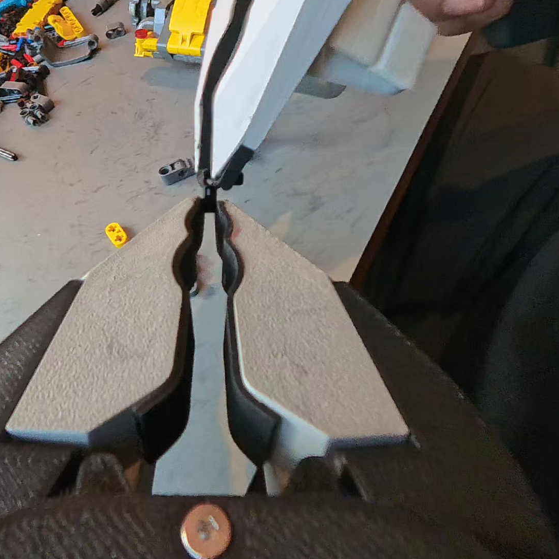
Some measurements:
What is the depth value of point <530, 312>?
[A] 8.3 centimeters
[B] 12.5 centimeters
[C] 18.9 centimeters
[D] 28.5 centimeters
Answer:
C
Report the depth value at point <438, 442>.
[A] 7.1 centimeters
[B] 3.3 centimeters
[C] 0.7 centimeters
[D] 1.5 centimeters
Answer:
A
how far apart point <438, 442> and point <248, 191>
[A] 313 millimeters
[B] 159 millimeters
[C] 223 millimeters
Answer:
B
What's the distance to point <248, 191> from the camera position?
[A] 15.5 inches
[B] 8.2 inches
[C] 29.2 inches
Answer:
B
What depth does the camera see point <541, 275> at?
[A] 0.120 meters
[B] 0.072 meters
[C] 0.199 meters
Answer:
C
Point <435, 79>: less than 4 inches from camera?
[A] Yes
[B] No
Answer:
B
